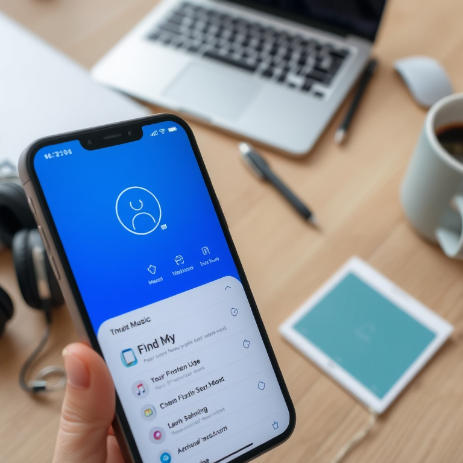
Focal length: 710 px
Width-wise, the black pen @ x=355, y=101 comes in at 0.9 cm.
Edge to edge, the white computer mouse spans 6.8 cm.
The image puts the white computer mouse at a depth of 83.1 cm.
